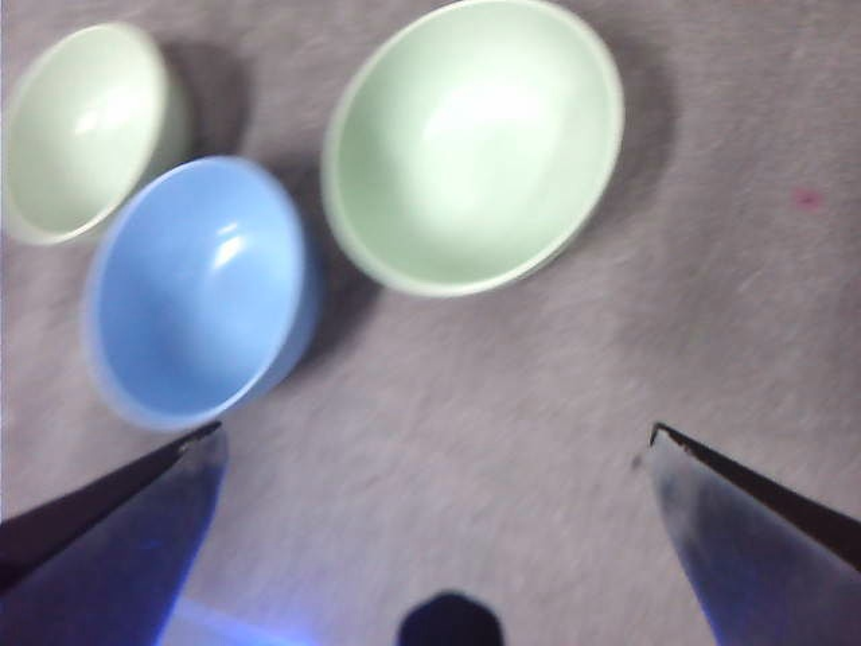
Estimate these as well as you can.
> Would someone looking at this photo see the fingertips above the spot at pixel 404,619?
yes
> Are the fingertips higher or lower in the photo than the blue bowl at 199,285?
lower
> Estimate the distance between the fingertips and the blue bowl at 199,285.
about 28.1 cm
